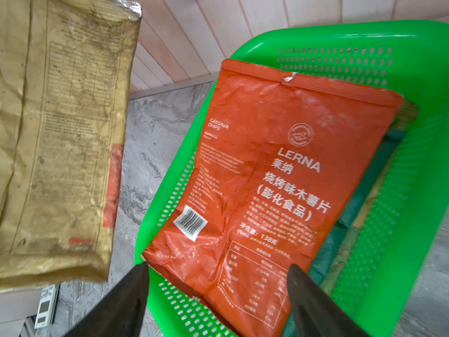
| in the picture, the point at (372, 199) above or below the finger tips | above |
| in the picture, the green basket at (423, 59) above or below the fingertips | above |
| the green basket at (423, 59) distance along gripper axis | 5.2 in |
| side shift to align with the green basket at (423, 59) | right: 7.3 in |
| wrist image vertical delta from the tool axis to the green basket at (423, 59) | up: 3.7 in |
